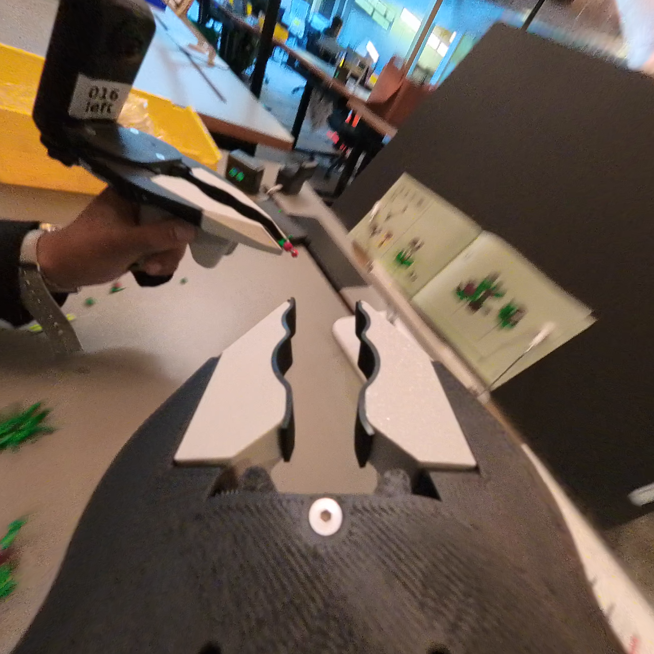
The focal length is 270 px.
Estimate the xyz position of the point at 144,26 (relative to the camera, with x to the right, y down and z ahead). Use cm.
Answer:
(-11.5, -19.0, 17.3)

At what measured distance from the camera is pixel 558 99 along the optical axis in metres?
0.29

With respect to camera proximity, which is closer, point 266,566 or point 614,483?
point 266,566

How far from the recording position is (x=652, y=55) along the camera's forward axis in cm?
328.1

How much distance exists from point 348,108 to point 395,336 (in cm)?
263.0

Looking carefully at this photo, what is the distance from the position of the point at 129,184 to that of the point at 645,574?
121.8 cm

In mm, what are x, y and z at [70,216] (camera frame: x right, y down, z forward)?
(-360, -155, 384)

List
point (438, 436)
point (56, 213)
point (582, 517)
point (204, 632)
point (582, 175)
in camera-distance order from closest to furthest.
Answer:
point (204, 632)
point (438, 436)
point (582, 175)
point (56, 213)
point (582, 517)

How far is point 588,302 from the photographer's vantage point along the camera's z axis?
0.785ft

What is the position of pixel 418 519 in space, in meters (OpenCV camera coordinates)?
(0.017, 0.035, 0.050)

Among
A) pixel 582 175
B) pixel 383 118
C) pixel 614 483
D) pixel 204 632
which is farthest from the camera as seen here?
pixel 383 118

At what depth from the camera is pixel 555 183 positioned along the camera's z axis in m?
0.28

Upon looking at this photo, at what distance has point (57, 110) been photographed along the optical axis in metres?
0.18

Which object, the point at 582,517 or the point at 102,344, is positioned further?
the point at 582,517

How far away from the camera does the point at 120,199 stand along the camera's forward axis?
22.0cm

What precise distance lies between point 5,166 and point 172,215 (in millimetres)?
350

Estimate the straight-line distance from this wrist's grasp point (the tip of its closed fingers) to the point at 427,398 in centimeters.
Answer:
8.7

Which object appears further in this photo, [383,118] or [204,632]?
[383,118]

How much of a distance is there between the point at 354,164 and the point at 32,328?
271.4 cm

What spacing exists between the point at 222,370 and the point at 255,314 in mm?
336

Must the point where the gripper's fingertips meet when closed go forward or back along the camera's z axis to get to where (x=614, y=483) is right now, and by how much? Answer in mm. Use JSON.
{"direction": "forward", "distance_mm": 57}

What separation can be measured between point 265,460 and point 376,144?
238.2 centimetres

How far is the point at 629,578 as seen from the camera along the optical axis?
39.3cm

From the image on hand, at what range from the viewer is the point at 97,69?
0.17 metres

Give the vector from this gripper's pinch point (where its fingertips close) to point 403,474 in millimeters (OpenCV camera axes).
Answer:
(17, 47, -93)

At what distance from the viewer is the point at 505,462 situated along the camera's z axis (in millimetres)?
63

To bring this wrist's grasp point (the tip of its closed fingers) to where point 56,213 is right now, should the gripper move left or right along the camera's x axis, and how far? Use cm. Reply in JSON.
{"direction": "left", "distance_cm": 37.3}
